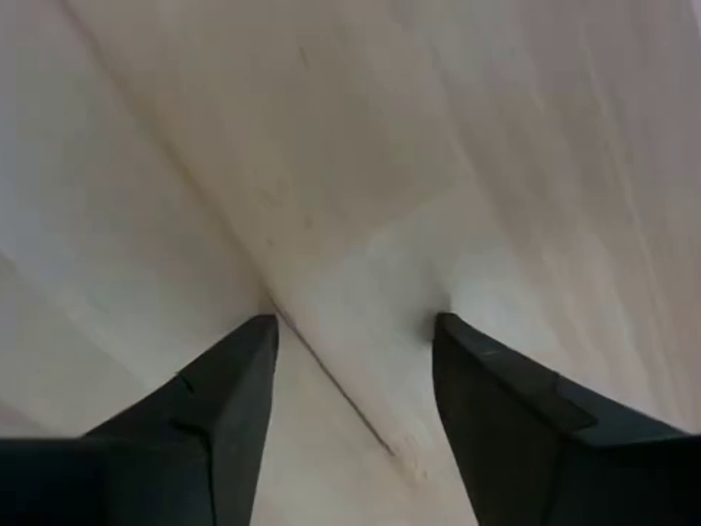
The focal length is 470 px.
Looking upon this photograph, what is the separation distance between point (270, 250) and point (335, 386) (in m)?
0.038

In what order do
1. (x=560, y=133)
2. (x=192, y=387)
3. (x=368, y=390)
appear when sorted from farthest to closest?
(x=368, y=390)
(x=560, y=133)
(x=192, y=387)

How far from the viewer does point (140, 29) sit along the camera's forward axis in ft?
0.241

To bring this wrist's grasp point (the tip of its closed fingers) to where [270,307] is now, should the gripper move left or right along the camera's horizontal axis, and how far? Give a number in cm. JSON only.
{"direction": "left", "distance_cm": 2.0}

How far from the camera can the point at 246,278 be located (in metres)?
0.096

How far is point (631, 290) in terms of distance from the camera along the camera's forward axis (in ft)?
0.345

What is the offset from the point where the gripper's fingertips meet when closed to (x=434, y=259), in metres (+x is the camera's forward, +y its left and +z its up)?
(-0.012, -0.014, 0.019)

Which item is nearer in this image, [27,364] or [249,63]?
[249,63]

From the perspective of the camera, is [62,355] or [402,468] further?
[402,468]

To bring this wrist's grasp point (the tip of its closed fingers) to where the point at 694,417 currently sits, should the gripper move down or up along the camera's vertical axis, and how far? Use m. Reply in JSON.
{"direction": "down", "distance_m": 0.021}

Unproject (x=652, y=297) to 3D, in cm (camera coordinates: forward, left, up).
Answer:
(10.7, -6.5, -0.7)

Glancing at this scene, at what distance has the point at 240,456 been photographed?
7.3cm

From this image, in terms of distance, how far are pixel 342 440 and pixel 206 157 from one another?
7.6 cm

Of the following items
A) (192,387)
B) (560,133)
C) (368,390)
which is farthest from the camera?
(368,390)

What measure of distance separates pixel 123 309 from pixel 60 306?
0.013m

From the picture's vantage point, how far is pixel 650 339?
11.2cm

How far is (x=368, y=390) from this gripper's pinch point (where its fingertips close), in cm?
1.2

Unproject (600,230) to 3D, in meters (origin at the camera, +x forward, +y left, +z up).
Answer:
(0.098, -0.050, 0.007)

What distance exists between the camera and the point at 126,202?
0.282ft

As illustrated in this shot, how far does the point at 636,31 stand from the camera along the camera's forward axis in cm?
8.1

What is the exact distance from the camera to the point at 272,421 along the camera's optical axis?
11.4cm

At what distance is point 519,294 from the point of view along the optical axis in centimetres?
10.3

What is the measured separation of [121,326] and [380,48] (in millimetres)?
76

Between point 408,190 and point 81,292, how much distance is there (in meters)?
0.069

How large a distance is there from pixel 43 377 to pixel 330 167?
81mm

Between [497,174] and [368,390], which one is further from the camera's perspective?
[368,390]

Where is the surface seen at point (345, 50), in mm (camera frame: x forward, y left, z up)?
(78, 1, 35)
